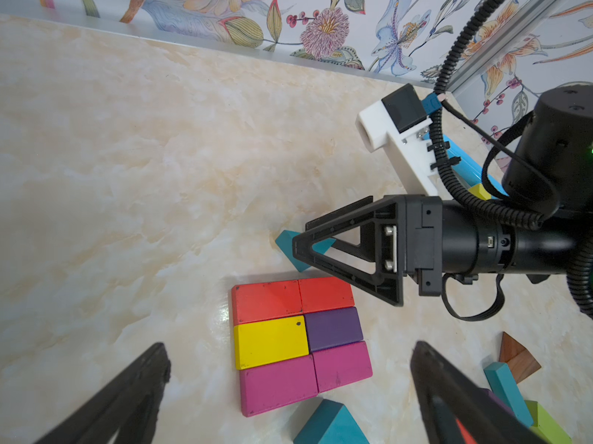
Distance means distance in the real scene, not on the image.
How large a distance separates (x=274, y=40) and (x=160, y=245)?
36.1cm

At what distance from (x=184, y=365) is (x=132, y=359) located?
0.035 metres

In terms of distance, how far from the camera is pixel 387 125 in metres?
0.192

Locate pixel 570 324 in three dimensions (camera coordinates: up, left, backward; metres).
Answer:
(-0.174, -0.497, -0.467)

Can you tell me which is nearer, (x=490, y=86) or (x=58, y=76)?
(x=58, y=76)

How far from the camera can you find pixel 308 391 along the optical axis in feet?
0.667

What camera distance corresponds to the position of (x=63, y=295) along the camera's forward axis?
169mm

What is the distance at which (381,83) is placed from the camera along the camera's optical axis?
1.659 ft

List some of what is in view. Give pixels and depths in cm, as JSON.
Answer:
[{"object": "teal wedge", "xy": [327, 423], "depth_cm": 18.9}]

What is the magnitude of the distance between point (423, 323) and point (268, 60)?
402 millimetres

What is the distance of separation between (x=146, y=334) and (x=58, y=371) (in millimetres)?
49

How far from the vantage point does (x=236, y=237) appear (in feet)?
0.792

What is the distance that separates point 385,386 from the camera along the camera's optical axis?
0.253m

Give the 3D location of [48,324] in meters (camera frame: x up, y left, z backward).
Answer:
(-0.063, 0.162, -0.160)

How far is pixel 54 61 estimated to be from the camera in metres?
0.225

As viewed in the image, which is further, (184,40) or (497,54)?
(497,54)

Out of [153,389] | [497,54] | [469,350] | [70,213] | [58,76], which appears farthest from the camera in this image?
[497,54]

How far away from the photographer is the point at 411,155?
19.4 cm
